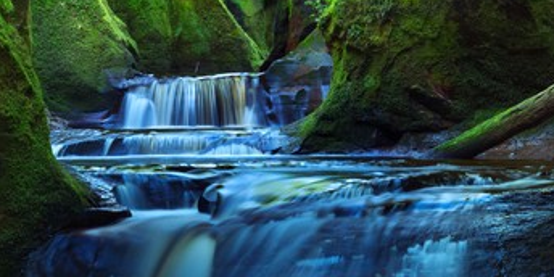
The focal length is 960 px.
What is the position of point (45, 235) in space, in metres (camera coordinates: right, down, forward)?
(-1.46, 0.62, 6.00)

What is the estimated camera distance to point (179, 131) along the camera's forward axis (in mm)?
12993

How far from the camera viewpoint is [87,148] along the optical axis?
1170 cm

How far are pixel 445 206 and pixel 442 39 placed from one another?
5615 millimetres

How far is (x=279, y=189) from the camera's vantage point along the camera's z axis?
670 cm

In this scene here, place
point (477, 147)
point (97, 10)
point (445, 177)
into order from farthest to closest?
point (97, 10), point (477, 147), point (445, 177)

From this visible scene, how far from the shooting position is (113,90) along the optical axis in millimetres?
16507

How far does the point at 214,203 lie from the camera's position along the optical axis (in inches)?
262

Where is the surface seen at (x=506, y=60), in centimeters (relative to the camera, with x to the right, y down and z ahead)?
(261, -89, 1098)

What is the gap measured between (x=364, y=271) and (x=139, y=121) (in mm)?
10652

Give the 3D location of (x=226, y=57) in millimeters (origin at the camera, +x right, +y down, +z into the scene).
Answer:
(-1176, -1879, 22188)

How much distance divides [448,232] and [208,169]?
2.79 meters

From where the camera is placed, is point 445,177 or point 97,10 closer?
point 445,177

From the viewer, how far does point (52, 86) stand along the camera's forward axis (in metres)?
16.6

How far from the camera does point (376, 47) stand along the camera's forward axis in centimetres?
1145

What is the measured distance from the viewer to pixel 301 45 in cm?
1746

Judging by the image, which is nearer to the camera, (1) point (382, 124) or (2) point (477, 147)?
(2) point (477, 147)

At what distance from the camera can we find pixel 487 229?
5.38 meters

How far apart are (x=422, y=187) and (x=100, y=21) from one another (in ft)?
39.0

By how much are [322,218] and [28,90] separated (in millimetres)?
2006

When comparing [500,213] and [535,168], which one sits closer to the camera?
[500,213]

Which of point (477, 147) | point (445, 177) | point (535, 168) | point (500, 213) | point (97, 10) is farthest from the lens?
point (97, 10)

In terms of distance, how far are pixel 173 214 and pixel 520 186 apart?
7.62 feet
